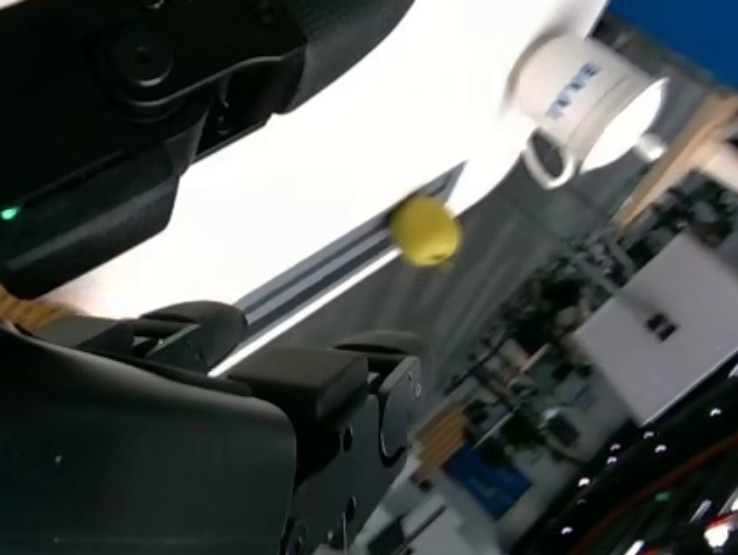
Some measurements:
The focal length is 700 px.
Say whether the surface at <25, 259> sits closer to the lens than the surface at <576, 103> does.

yes

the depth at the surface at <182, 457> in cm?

approx. 7.1 cm

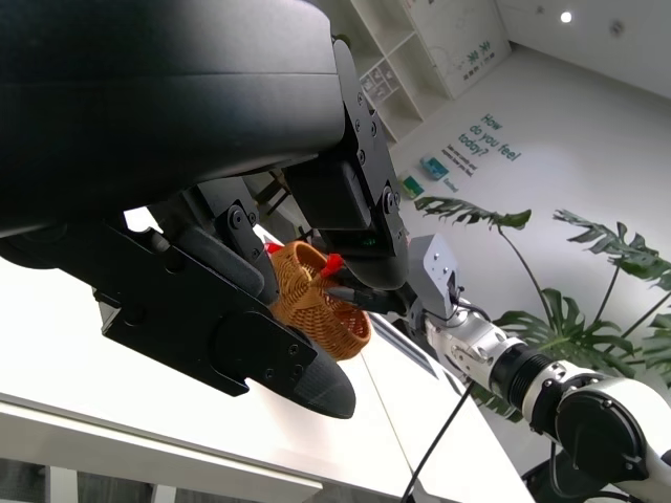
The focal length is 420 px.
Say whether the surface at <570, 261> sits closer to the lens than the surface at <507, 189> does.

yes

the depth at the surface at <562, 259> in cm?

approx. 278.4 cm

